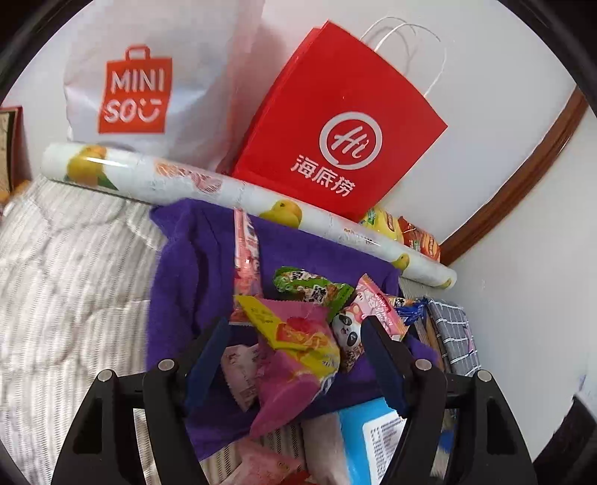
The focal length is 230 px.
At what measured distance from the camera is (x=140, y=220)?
0.210 m

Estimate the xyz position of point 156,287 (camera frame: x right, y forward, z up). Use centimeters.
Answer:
(-10.0, 14.4, -2.0)

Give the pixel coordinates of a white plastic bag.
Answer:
[149, 75]

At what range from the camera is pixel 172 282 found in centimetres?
15.5

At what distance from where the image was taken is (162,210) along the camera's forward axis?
21.9cm

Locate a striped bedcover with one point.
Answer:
(67, 261)

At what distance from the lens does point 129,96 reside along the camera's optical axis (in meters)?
0.143

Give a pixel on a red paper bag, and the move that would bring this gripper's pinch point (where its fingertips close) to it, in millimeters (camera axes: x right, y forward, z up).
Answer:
(343, 127), offset (60, 113, 196)

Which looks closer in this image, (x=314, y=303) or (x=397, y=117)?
(x=314, y=303)

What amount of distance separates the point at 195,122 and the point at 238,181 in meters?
0.086

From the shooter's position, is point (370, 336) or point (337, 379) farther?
point (337, 379)

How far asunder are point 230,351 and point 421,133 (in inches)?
13.63

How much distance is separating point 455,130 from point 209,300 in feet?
1.794

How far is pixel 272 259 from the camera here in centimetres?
27.6

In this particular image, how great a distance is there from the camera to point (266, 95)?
0.274 meters

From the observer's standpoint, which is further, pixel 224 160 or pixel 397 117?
pixel 224 160

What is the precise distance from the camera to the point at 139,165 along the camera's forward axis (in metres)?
0.185

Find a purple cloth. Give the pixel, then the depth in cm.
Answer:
(209, 254), 22.1 cm

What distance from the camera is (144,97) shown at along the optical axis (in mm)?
151

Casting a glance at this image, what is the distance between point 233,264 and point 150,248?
9.1 centimetres

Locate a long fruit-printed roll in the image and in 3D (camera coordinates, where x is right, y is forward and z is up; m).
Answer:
[238,194], at (-0.061, 0.240, 0.071)

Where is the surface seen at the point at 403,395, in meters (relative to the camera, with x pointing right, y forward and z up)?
(0.037, 0.062, -0.046)
